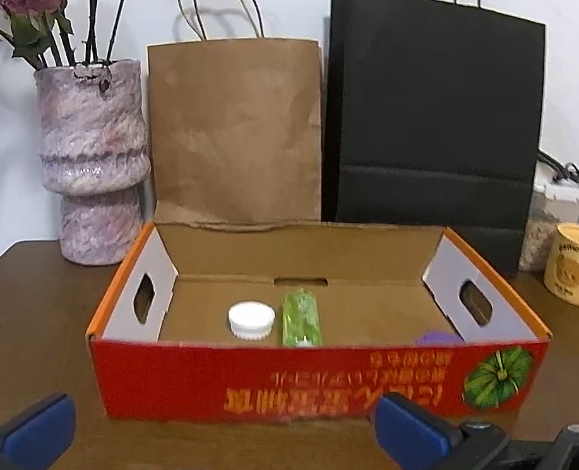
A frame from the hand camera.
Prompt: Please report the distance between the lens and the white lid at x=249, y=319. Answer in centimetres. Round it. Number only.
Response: 41

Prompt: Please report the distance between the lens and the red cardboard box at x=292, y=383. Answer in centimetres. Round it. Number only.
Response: 30

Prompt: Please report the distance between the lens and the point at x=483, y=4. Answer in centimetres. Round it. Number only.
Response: 56

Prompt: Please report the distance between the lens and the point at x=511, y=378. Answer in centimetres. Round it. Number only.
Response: 31

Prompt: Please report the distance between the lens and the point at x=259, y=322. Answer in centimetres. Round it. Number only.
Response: 41

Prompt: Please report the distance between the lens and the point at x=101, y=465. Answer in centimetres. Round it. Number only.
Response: 26

